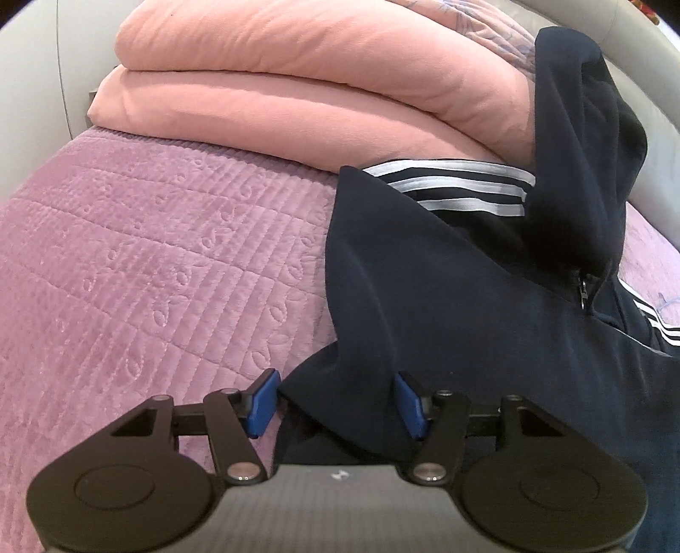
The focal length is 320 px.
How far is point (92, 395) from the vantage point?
0.129 m

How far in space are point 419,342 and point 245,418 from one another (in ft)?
0.364

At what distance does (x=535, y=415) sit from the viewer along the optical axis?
0.263ft

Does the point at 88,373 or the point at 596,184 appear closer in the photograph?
the point at 88,373

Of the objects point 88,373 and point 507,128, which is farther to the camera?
point 507,128

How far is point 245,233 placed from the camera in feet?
0.734

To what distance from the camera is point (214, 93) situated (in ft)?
0.822

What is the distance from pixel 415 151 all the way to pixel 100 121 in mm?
402

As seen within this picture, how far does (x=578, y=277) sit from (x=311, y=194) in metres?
0.269

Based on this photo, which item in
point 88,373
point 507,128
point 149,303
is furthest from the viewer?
point 507,128

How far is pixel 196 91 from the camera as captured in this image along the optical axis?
251mm

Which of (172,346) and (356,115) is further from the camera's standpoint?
(356,115)

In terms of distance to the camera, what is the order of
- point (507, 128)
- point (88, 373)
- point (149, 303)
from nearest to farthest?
1. point (88, 373)
2. point (149, 303)
3. point (507, 128)

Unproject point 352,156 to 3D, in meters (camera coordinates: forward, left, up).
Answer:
(0.260, -0.012, 0.127)

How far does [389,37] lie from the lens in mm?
198

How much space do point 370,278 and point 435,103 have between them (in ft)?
0.598

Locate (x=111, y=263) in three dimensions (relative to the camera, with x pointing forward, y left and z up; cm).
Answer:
(18.2, 16.1, 2.7)

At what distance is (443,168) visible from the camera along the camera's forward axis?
0.246 m

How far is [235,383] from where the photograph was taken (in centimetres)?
15.9

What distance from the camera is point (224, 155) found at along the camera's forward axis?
280 millimetres

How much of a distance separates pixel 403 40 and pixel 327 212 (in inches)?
6.77

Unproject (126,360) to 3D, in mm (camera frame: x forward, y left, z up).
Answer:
(148, 120, -34)

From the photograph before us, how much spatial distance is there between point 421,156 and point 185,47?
268 millimetres
